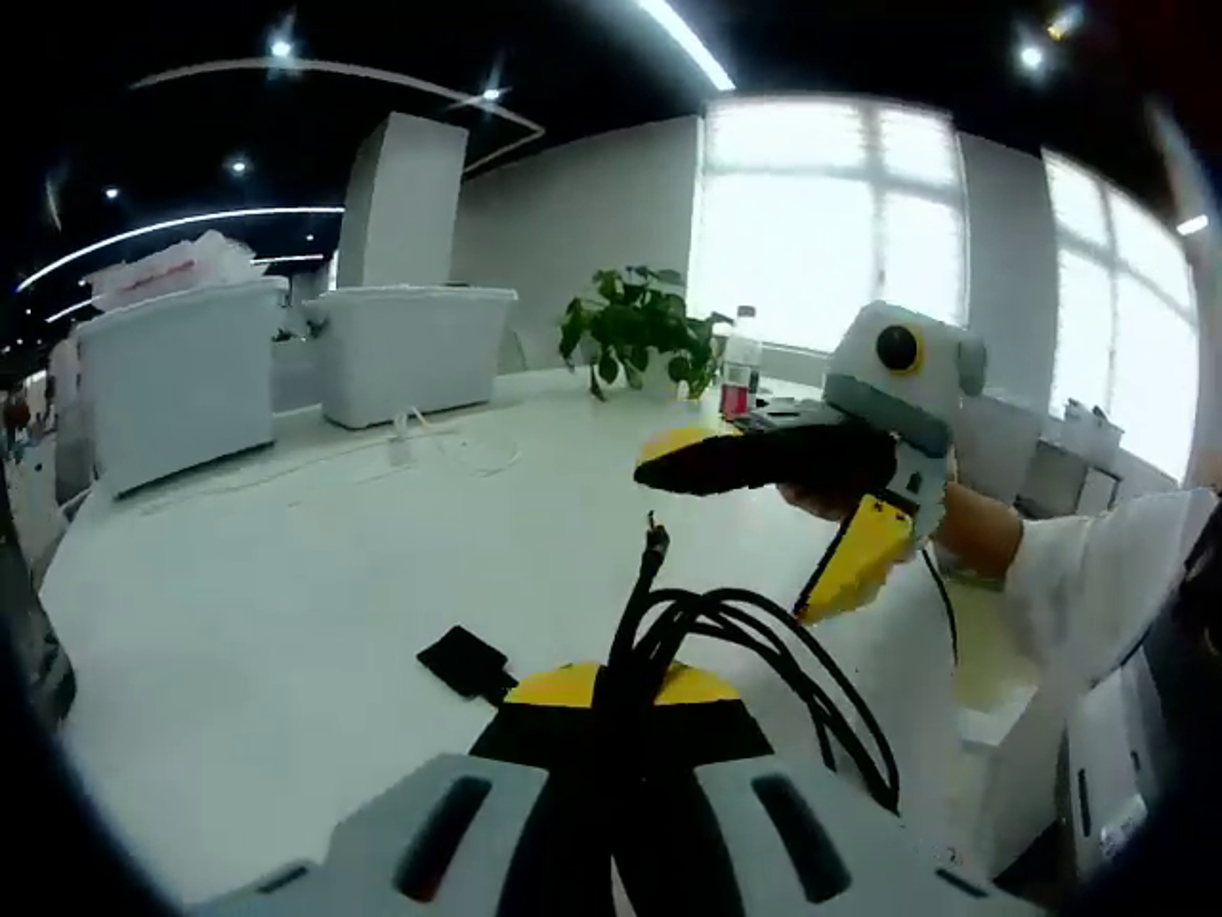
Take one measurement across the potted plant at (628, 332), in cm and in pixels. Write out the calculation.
Real span ~ 35.9 cm
Edge pixels: (561, 334), (712, 331)
Span in pixels = sqrt((712 - 561)**2 + (334 - 331)**2) = 151 px
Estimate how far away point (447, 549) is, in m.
0.29
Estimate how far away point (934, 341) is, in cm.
14.4
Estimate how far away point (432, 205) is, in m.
2.27
